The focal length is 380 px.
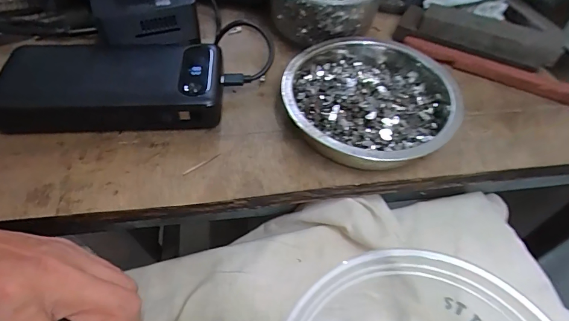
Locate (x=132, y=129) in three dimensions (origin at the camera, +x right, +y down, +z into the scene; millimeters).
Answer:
(-108, -22, 267)

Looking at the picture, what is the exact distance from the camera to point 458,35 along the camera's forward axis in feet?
0.997

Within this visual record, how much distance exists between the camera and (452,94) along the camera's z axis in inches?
10.26

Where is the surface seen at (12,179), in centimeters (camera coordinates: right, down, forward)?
(-17.6, 1.2, 24.4)

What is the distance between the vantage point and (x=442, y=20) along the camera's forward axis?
1.005 feet

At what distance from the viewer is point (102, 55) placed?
0.948 ft

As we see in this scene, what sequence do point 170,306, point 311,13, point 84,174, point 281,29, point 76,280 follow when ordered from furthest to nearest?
point 281,29 > point 311,13 > point 84,174 > point 170,306 > point 76,280

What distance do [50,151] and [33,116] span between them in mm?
26

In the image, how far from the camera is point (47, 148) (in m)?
0.258

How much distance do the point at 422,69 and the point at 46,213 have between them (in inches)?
11.15

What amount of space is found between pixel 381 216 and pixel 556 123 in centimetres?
15.7

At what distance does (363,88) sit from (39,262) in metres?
0.207

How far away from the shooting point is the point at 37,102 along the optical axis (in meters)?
0.254

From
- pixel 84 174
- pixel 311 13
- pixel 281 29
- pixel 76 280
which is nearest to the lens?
pixel 76 280

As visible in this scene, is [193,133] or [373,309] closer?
[373,309]

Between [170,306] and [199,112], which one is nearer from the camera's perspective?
[170,306]

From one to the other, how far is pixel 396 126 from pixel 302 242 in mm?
100

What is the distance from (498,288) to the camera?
0.177 m

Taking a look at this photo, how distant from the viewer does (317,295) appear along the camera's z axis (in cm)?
17.8

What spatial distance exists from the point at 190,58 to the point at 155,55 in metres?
0.027

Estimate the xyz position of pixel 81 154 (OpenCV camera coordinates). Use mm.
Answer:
(-137, -4, 252)

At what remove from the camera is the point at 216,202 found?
0.238 meters

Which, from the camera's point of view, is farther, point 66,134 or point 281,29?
point 281,29
